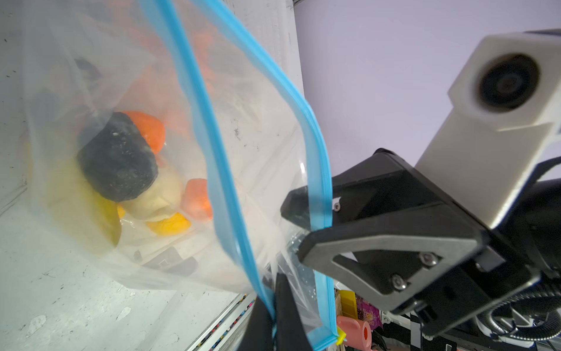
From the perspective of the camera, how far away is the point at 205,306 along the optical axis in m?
0.379

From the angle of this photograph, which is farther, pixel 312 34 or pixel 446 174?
pixel 312 34

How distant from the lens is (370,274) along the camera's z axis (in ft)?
0.383

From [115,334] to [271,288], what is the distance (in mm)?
328

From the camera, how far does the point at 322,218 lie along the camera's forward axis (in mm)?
114

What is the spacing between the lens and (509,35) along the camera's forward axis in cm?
8.1

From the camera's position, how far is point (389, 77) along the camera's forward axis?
0.604m

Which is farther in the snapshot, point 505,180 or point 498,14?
point 498,14

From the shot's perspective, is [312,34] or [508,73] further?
[312,34]

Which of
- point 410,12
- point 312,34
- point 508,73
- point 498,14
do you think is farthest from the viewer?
point 312,34

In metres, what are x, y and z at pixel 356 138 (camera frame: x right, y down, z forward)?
(0.264, -0.119, 0.697)

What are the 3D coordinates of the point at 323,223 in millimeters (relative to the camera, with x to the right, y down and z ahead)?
(24, 26, 115)

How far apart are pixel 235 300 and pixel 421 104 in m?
0.690

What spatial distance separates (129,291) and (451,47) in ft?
2.754

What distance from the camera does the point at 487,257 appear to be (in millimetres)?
103

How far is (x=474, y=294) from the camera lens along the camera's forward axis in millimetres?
105

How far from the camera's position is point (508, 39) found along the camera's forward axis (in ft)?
0.265

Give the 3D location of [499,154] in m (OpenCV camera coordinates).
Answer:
(0.106, -0.009, 0.099)

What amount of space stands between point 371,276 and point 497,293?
0.056 m

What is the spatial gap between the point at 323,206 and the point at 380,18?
69.6 centimetres

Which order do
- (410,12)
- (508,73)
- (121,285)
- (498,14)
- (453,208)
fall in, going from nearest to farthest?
(508,73), (453,208), (121,285), (498,14), (410,12)

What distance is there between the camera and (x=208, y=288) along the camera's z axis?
1.210 feet
